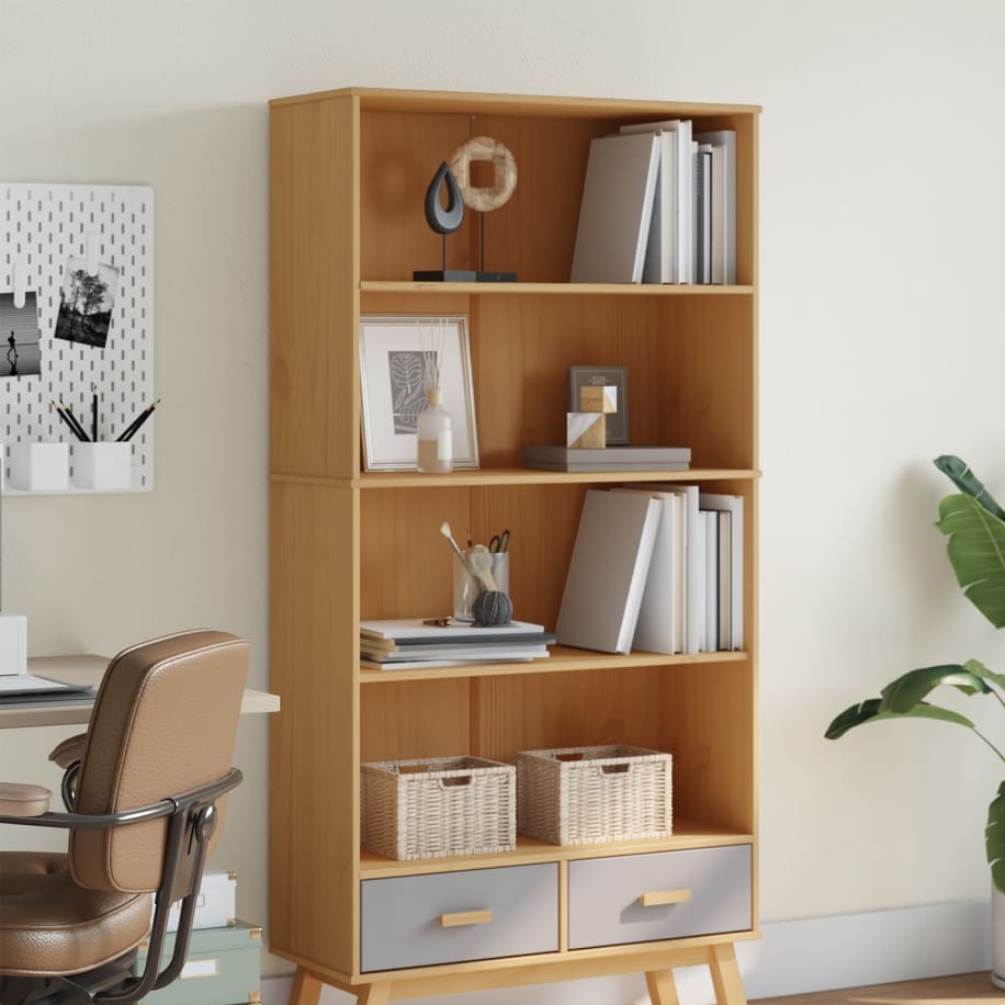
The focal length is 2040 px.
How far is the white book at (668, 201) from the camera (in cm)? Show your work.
Opposite edges: (654, 121), (673, 283)
Real size parallel to the image plane ≈ 33.4 cm
Size in pixels = √((673 - 654)² + (283 - 121)²) = 163 px
Distance from the camera = focal length × real size / size in pixels = 2040 × 33.4 / 163 = 418.0 cm
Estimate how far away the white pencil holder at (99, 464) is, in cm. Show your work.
Opposite edges: (72, 467), (132, 467)
Real size parallel to the image plane ≈ 11.6 cm
Size in pixels = 132 - 72 = 60 px
Distance from the camera = focal length × real size / size in pixels = 2040 × 11.6 / 60 = 394.4 cm
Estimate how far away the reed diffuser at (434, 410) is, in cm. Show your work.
Opposite edges: (435, 322), (434, 473)
Real size parallel to the image plane ≈ 29.8 cm
Size in pixels = √((435 - 434)² + (473 - 322)²) = 151 px
Distance from the camera = focal length × real size / size in pixels = 2040 × 29.8 / 151 = 402.6 cm
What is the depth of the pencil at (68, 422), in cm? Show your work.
Opposite edges: (58, 403), (83, 442)
Real size parallel to the image plane ≈ 8.8 cm
Size in pixels = √((83 - 58)² + (442 - 403)²) = 46 px
Distance from the camera = focal length × real size / size in pixels = 2040 × 8.8 / 46 = 390.3 cm
